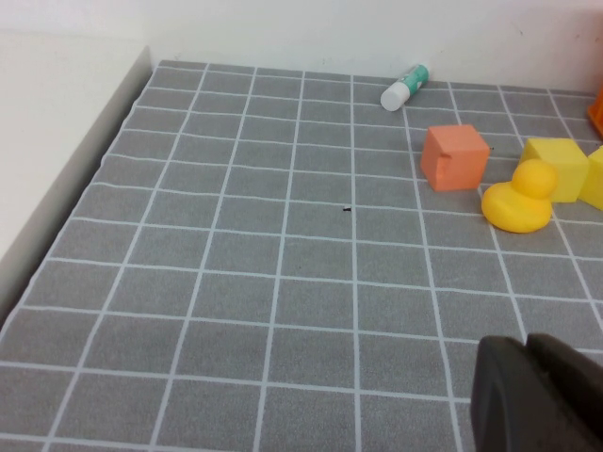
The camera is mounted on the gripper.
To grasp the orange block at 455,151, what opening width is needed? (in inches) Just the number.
2.0
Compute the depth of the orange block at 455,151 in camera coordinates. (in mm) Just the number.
421
